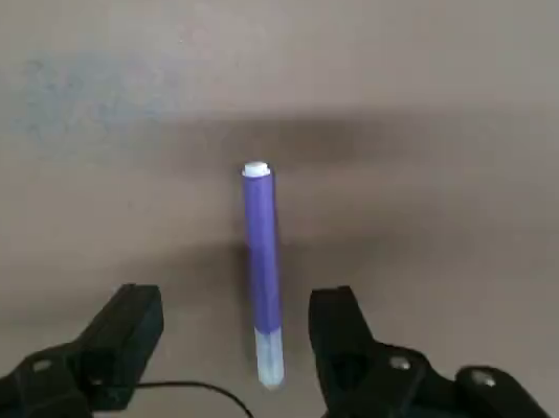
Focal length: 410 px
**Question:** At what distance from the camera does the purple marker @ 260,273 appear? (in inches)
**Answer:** The purple marker @ 260,273 sits about 8.9 in away.

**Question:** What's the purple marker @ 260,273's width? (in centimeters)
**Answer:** 1.6 cm, roughly.

